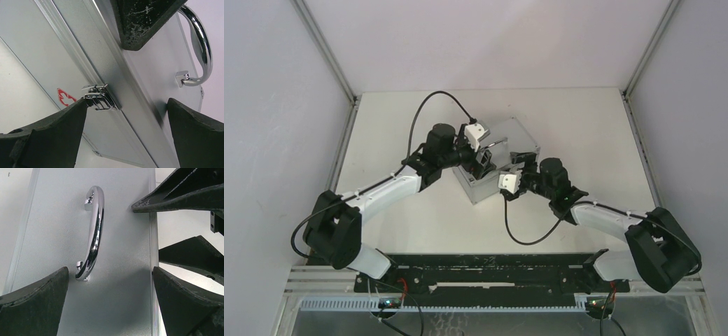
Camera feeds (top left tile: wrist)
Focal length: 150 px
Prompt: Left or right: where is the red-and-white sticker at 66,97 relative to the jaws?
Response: left

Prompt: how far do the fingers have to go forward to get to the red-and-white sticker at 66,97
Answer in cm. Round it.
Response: 2

